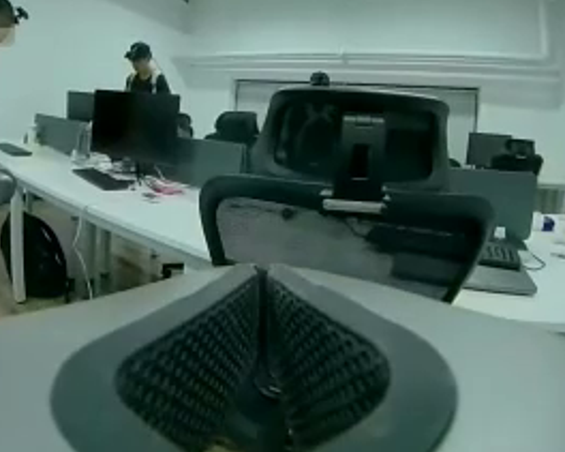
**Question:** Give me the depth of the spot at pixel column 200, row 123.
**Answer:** ~4.86 metres

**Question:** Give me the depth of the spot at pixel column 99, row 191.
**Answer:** ~1.27 metres

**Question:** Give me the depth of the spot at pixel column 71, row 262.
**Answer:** ~2.06 metres

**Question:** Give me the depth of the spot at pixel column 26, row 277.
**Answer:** ~1.60 metres

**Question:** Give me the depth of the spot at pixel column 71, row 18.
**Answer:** ~2.79 metres

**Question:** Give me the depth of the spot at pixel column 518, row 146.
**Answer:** ~2.85 metres

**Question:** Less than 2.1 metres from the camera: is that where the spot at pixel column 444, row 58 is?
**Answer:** Nope

